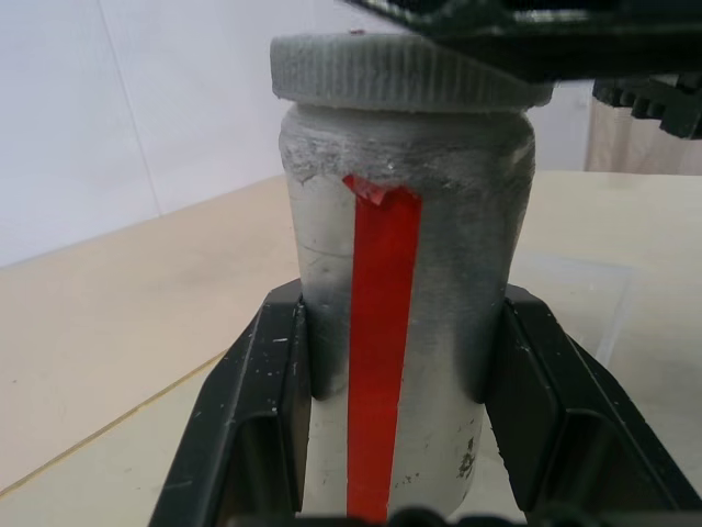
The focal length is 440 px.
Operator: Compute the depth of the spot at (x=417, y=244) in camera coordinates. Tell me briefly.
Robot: Close to 62 millimeters.
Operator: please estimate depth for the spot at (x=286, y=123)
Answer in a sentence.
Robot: It's 67 millimeters away.
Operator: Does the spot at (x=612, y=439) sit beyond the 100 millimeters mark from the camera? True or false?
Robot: false
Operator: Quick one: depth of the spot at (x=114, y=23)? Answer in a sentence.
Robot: I'd say 517 millimeters.
